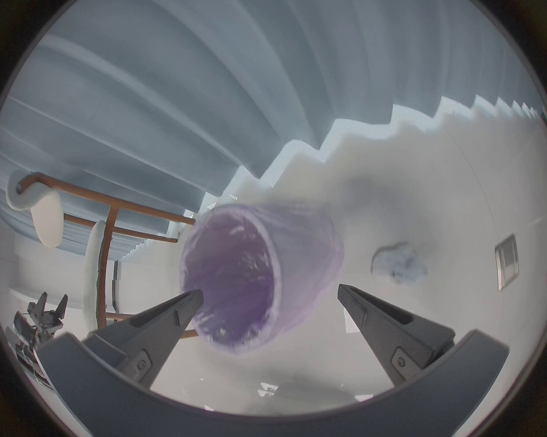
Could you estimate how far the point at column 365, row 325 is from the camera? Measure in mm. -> Approx. 61mm.
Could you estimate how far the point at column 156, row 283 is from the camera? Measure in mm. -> Approx. 804mm.
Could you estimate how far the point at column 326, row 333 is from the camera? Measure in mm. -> Approx. 301mm.
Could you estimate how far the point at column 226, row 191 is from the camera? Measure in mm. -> Approx. 600mm.
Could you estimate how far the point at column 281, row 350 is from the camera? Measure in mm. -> Approx. 342mm.
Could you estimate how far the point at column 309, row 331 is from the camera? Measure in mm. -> Approx. 324mm.
